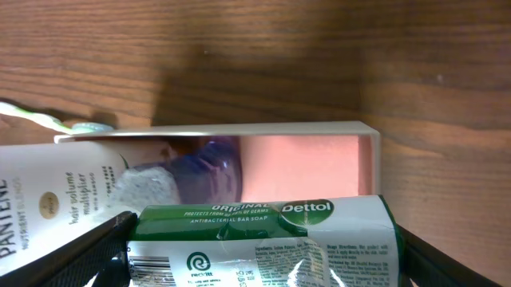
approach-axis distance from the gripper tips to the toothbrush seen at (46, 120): 19.4 cm.
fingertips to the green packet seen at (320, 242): 3.1 cm.
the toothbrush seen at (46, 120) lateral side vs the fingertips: Left.
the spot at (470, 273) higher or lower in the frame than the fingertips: Lower.
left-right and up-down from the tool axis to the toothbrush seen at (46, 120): 22.9 cm to the left, 2.5 cm down.
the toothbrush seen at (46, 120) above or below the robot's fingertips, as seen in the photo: Above.
